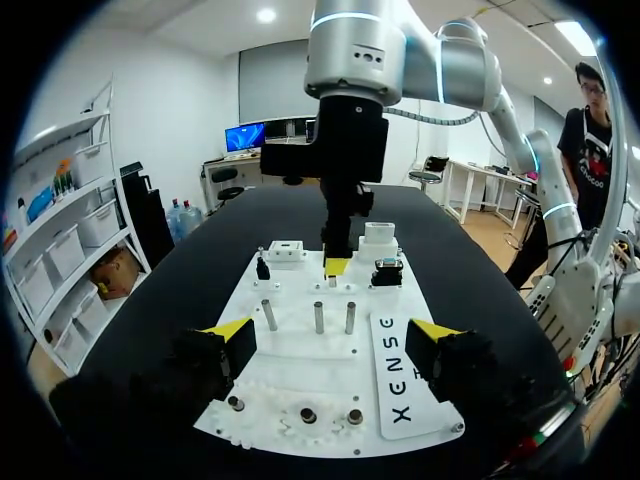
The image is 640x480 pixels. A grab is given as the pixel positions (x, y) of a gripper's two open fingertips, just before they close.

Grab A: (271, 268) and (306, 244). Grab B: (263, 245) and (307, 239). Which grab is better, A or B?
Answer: A

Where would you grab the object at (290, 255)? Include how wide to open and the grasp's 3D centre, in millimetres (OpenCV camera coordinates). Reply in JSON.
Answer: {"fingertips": [[261, 257], [309, 250]], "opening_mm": 81, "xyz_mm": [-72, 16, 341]}

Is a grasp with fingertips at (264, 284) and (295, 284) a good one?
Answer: No

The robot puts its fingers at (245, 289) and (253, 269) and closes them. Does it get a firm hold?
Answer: No

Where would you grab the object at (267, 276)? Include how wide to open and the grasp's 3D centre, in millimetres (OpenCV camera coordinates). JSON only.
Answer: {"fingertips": [[257, 292], [270, 266]], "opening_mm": 56, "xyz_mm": [-87, 45, 268]}

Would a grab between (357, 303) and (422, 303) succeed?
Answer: No

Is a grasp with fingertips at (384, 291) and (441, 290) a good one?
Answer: No

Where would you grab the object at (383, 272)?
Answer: [[363, 280], [407, 280]]

